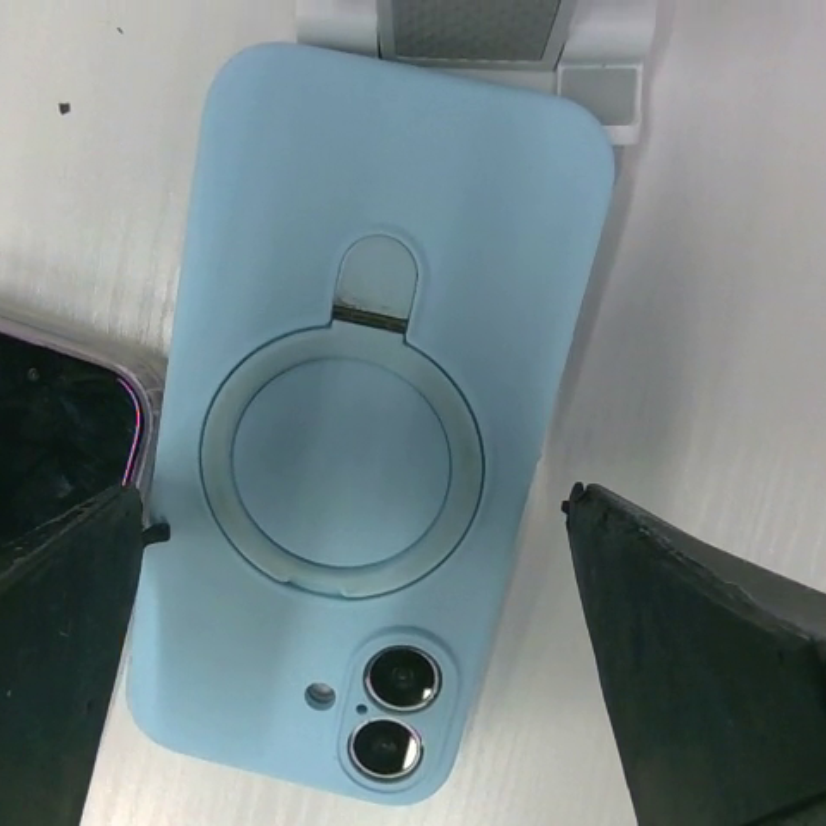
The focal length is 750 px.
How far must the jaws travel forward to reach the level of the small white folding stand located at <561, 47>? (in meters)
Approx. 0.055 m.

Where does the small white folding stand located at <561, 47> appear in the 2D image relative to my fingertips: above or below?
Above.

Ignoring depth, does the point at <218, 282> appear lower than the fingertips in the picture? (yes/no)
No.

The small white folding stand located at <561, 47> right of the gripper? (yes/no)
yes

